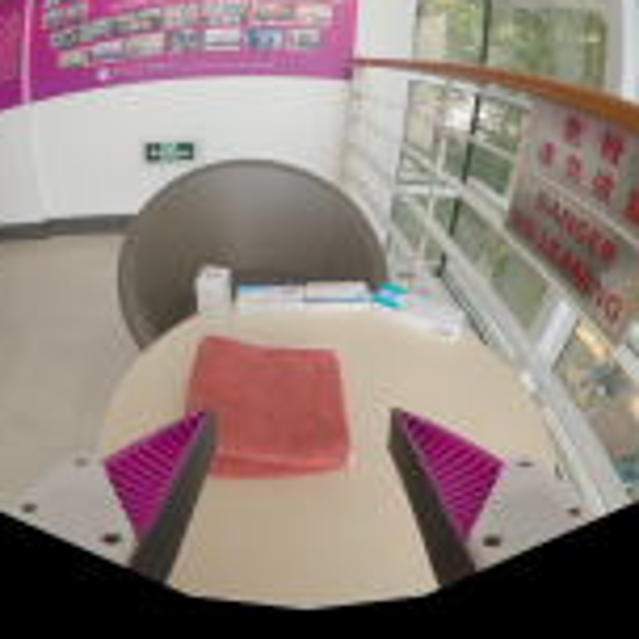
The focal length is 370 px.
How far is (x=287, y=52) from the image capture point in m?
1.74

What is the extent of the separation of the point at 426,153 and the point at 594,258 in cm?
215.6

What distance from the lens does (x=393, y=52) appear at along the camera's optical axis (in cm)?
180.1

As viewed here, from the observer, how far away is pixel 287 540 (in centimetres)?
32.1

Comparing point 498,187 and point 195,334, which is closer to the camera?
point 195,334

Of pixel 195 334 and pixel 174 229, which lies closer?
pixel 195 334

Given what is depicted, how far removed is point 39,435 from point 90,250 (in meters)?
1.48

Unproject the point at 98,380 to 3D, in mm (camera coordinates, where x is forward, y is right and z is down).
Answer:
(1329, -914, 281)

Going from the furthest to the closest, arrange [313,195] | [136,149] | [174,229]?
1. [136,149]
2. [313,195]
3. [174,229]

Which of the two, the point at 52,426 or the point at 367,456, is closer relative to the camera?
the point at 367,456

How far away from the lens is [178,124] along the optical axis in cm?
193.4

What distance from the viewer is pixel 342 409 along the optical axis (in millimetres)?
410

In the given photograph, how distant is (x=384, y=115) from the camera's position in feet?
6.76

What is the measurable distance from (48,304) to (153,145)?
3.929 ft

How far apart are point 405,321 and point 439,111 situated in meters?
2.21

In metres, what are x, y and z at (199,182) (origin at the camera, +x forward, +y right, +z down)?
(1.066, -0.380, -0.427)

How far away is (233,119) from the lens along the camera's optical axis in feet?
6.49

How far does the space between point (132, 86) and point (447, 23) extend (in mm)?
2121

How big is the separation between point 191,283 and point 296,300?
61.9 cm

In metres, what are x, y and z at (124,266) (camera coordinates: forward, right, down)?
(0.919, -0.545, -0.135)

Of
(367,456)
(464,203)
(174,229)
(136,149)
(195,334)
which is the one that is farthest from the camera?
(464,203)

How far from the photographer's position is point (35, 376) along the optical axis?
126.4 cm

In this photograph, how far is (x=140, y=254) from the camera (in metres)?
0.96
